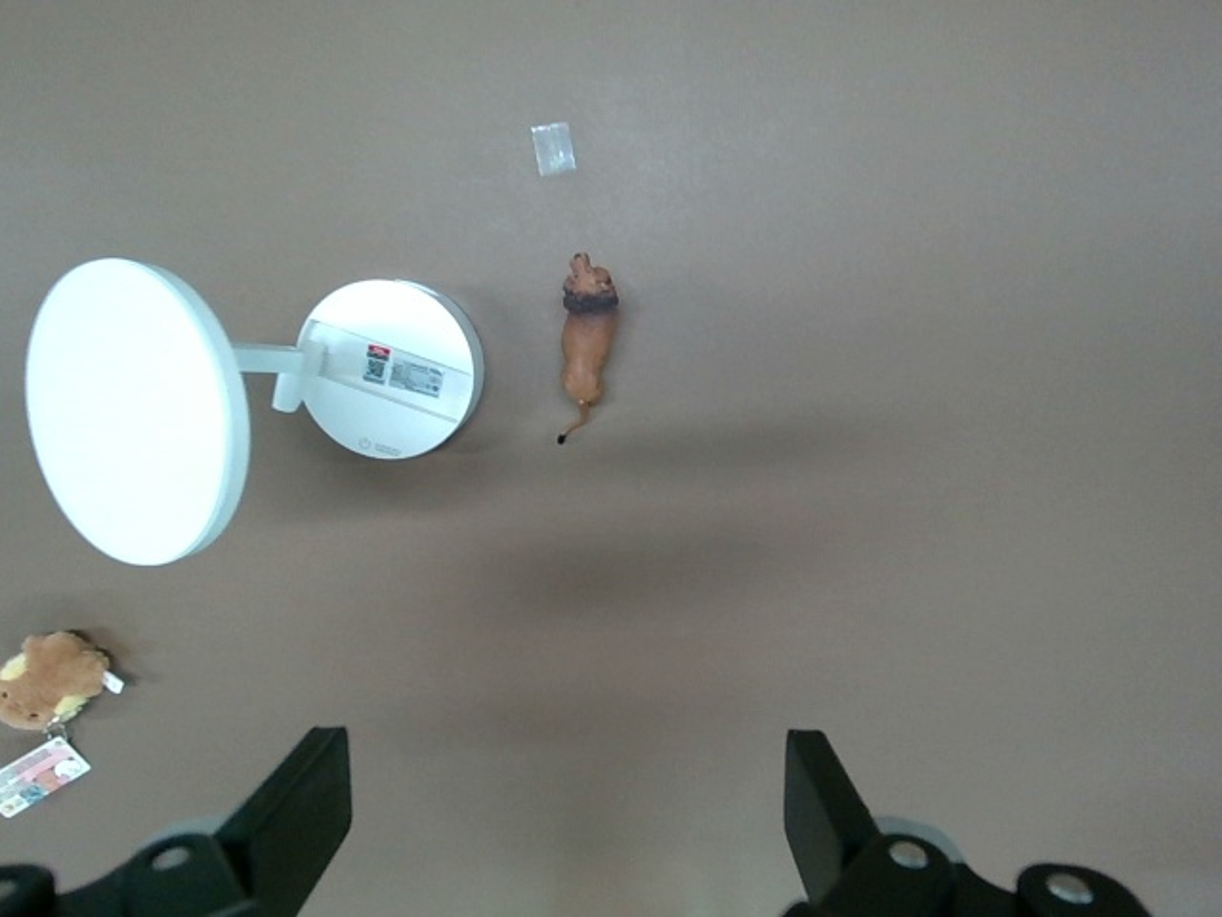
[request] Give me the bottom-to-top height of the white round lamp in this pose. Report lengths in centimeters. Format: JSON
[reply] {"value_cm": 26.1}
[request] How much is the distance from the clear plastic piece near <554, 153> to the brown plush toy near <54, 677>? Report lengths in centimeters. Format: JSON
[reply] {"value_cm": 52.3}
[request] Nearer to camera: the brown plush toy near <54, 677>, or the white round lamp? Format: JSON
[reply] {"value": "white round lamp"}
